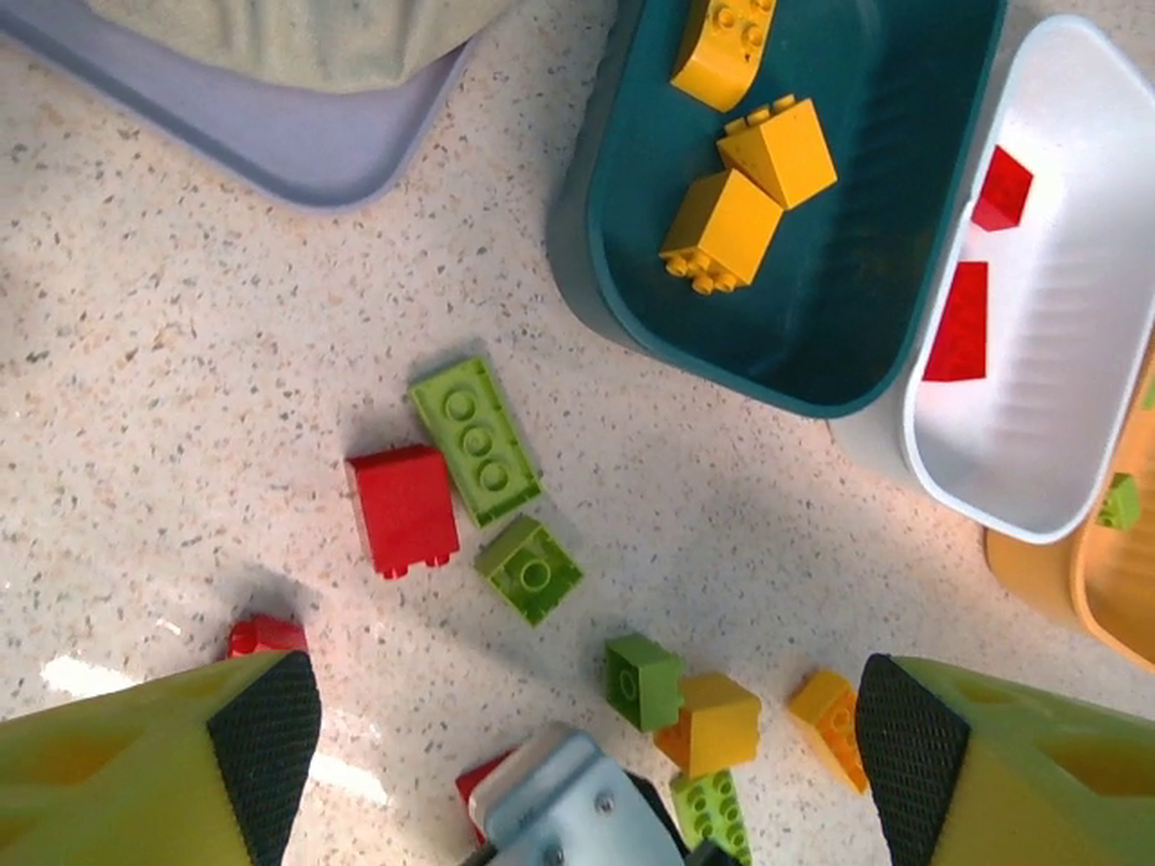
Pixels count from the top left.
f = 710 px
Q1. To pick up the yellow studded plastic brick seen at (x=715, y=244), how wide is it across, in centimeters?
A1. About 4.2cm.

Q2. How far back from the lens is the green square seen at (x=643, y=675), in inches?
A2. About 11.9in.

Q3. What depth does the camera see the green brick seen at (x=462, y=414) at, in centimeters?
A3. About 28.0cm.

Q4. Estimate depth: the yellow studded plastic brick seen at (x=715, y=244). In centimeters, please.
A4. About 29.3cm.

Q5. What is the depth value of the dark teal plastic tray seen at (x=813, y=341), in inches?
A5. About 13.5in.

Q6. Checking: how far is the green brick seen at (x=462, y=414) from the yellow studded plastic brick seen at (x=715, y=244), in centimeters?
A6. About 12.6cm.

